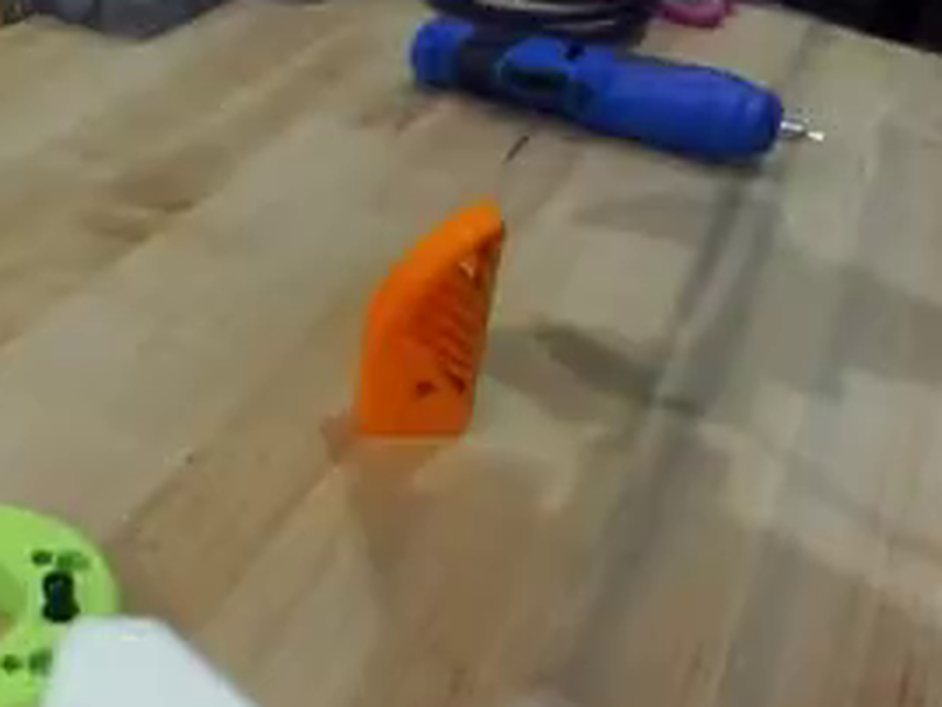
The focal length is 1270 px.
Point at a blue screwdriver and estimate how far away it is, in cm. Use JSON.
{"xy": [684, 110], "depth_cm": 66.7}
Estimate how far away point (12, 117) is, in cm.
62.8
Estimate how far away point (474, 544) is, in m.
0.422
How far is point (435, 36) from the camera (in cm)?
70.4
